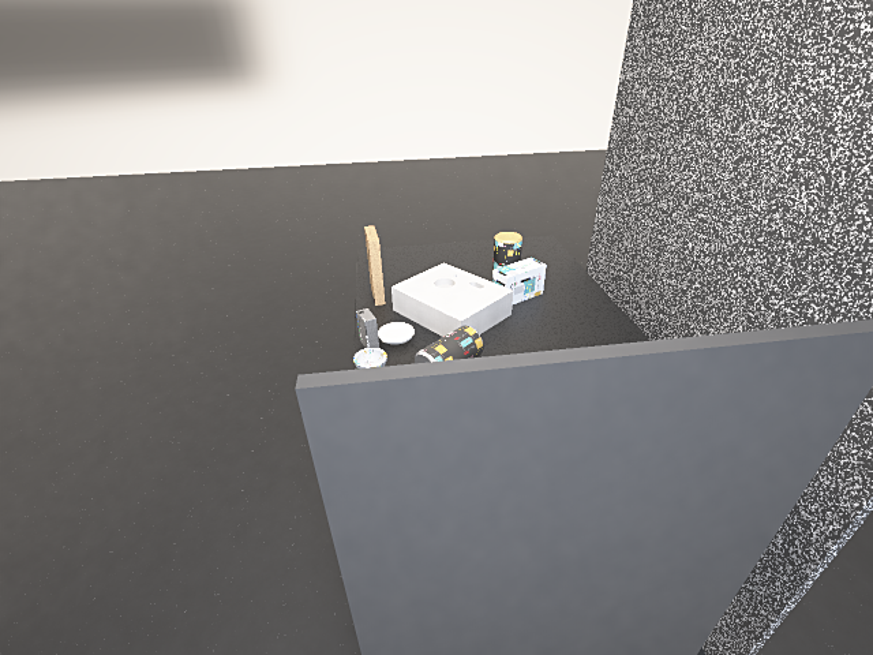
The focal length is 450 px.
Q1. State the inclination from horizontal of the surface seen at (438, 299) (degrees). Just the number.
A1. 0

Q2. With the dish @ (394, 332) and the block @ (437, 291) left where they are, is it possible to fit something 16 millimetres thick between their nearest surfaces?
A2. Yes.

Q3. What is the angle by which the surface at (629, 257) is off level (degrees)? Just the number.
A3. 90

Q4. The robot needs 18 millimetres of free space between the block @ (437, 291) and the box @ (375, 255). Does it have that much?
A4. Yes.

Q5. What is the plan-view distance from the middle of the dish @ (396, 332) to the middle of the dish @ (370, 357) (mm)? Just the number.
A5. 107

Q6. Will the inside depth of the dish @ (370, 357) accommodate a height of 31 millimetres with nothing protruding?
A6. No.

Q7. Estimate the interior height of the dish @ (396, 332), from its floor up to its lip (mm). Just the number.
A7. 10

